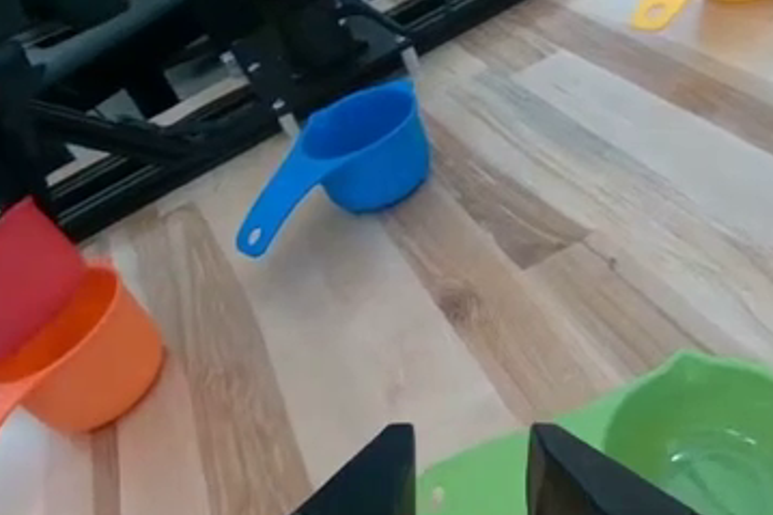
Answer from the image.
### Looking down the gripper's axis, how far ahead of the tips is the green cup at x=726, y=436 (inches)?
4.3 inches or so.

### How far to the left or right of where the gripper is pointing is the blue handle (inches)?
I'd say 2.9 inches to the left.

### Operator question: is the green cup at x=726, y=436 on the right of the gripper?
Yes

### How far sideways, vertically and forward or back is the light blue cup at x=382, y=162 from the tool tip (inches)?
I'd say 1.1 inches to the left, 0.4 inches up and 12.3 inches forward.

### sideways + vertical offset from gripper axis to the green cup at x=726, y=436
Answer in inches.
The sideways and vertical offset from the gripper's axis to the green cup at x=726, y=436 is 3.7 inches to the right and 2.2 inches down.

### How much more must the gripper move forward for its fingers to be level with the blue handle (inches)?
12.2 inches ahead.

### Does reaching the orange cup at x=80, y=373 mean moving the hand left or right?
Left.

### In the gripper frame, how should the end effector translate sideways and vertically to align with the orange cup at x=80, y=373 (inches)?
Aligning the claw with the orange cup at x=80, y=373 in the end effector's frame takes 6.8 inches to the left and 3.1 inches down.

